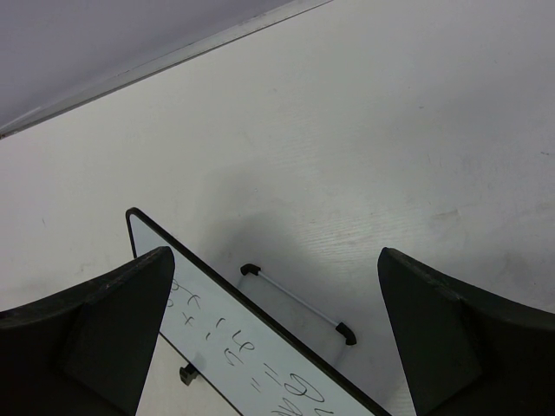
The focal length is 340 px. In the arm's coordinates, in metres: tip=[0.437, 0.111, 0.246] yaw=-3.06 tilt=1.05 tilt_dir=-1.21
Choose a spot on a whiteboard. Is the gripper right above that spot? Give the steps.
Whiteboard: pixel (261, 368)
Where the gripper would land: (368, 248)
Offset right in the image ~ -0.075 m
Offset up in the image ~ -0.103 m
Image right, in the arm's axes = (cos(yaw), sin(yaw)) = (cos(-3.06), sin(-3.06)) = (-0.997, -0.082)
Image up, in the arm's axes = (-sin(yaw), cos(yaw)) = (0.082, -0.997)
Move = offset right * image right + offset up * image up = -0.075 * (-0.997, -0.082) + (-0.103) * (0.082, -0.997) = (0.066, 0.109) m
Target = tip + move = (0.437, 0.111) + (0.066, 0.109) = (0.503, 0.220) m
Length of the move = sqrt(0.066**2 + 0.109**2) = 0.127 m
Lined up (within 0.02 m)? 0.127 >= 0.02, so no
